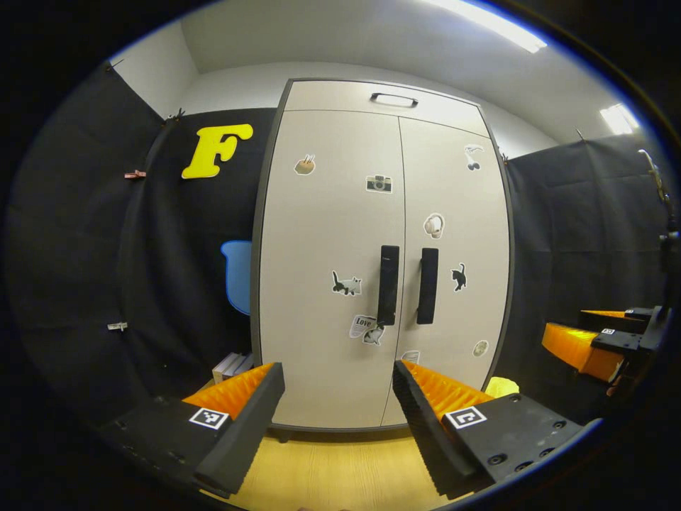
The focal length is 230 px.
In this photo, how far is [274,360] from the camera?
37.8 centimetres

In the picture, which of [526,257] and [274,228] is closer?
[274,228]

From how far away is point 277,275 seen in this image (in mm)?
384

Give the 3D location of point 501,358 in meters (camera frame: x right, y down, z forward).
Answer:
(0.670, 0.477, 0.671)

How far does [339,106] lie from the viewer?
0.412m

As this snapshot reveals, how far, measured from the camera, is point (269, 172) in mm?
393

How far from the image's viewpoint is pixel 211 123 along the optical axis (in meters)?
0.751

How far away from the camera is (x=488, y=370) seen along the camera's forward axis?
38.1 cm

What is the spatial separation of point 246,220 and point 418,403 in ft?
2.738

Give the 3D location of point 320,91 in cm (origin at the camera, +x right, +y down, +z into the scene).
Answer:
(-4.7, -45.2, 41.4)

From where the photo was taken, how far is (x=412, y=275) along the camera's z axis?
1.283 feet

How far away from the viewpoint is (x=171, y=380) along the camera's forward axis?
68.0cm

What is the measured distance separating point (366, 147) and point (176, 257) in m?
0.802

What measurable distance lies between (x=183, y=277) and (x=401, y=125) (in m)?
0.914

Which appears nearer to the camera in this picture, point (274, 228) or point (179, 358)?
point (274, 228)

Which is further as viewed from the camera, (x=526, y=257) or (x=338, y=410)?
(x=526, y=257)

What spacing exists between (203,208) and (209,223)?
0.077 m

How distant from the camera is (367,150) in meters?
0.406

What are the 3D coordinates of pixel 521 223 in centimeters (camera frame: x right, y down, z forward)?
(75.0, -15.1, 71.1)

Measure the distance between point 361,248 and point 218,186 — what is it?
2.298 feet

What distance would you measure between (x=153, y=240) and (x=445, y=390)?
101.1 cm
